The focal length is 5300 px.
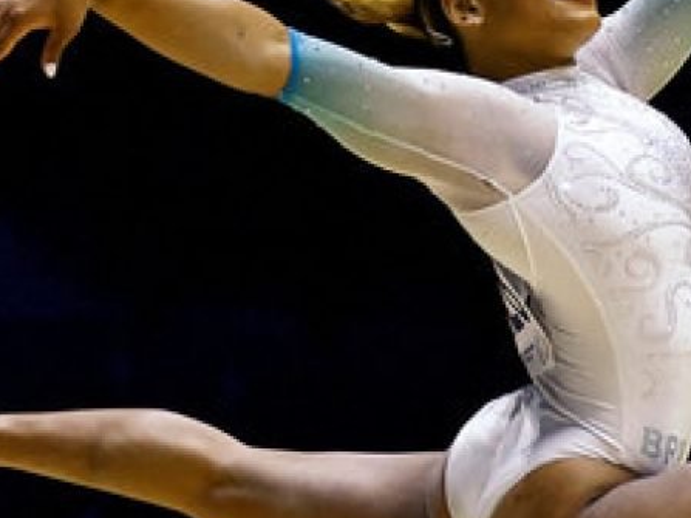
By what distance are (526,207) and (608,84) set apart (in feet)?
2.62

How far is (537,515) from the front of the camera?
7.48m

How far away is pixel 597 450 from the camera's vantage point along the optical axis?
763 centimetres

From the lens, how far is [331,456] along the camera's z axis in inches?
328

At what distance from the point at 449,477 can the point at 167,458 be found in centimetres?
49

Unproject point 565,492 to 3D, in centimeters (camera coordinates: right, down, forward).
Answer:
(31, 33, 748)

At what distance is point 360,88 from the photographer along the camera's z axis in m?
7.44

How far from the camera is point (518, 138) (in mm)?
7659

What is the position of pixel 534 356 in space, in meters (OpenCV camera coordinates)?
(0.28, 0.15, 7.94)

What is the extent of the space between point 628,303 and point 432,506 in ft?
1.72

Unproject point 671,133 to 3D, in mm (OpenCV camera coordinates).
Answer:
(499, -192, 8103)

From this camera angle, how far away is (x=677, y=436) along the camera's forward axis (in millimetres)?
7782

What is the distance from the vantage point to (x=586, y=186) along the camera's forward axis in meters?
7.67

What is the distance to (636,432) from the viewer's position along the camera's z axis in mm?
7698

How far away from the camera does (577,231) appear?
7629mm

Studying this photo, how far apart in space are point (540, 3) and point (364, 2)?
2.01 feet
